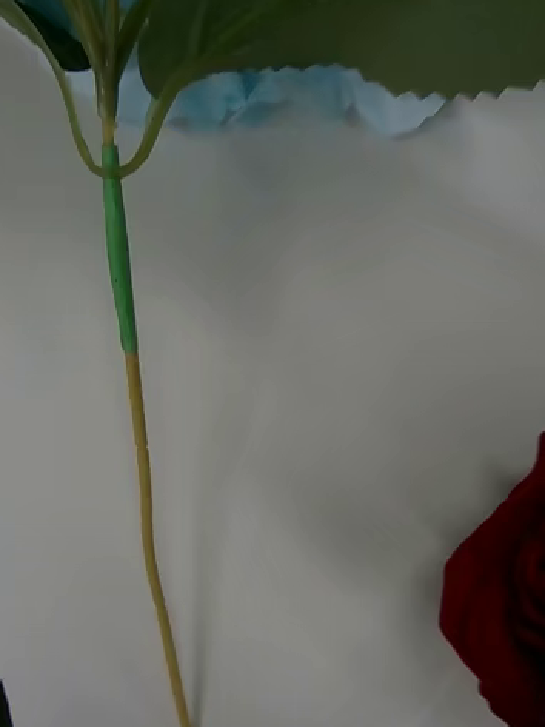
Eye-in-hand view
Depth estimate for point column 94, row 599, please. 19.5 centimeters
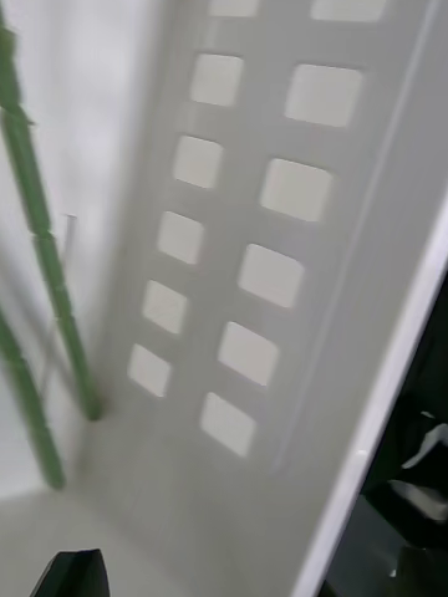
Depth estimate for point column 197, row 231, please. 16.1 centimeters
